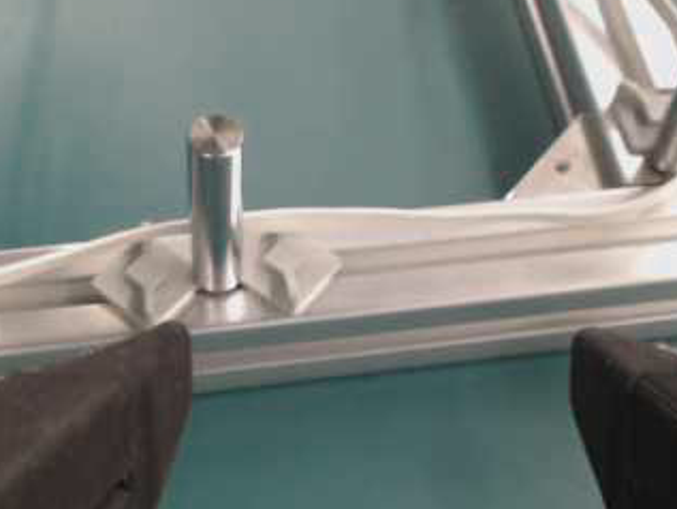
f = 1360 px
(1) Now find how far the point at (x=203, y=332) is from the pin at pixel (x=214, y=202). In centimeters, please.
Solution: 3.8 cm or so.
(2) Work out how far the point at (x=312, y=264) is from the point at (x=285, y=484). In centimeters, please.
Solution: It comes to 5.5 cm.
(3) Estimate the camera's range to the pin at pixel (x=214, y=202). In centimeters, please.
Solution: Depth: 29.8 cm.
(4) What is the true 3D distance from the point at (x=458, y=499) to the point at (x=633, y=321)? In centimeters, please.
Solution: roughly 6.7 cm
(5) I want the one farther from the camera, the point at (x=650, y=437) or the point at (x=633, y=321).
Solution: That's the point at (x=633, y=321).
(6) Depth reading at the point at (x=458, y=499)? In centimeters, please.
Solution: 33.3 cm, roughly.
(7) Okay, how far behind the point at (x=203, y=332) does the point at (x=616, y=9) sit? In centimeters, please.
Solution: About 7.8 cm.
